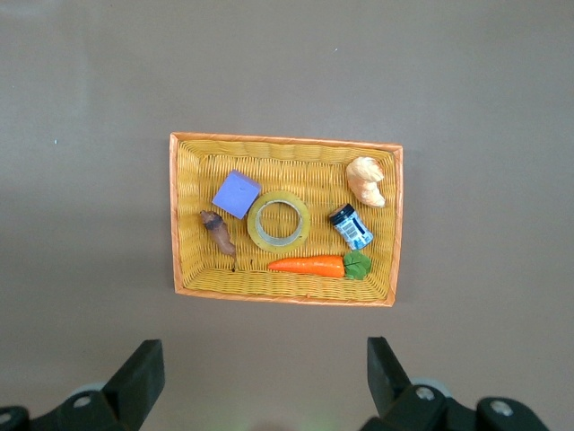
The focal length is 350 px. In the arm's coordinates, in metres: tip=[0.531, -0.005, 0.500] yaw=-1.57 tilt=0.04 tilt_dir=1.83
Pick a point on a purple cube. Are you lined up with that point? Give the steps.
Purple cube: at (238, 192)
Spot straight below the gripper: (289, 215)
Error right in the picture ~ -0.086 m
Error up in the picture ~ 0.047 m
Picture right, in the arm's axes = (cos(yaw), sin(yaw)) = (cos(-1.57), sin(-1.57)) = (0.001, -1.000)
Picture up, in the arm's axes = (-sin(yaw), cos(yaw)) = (1.000, 0.001)
Move = error right * picture right + error up * picture up = -0.086 * (0.001, -1.000) + 0.047 * (1.000, 0.001) = (0.047, 0.086) m
New position = tip + move = (0.531, -0.005) + (0.047, 0.086) = (0.578, 0.081) m
Length of the move = sqrt(0.047**2 + 0.086**2) = 0.098 m
Lined up (within 0.02 m)? 0.098 >= 0.02, so no
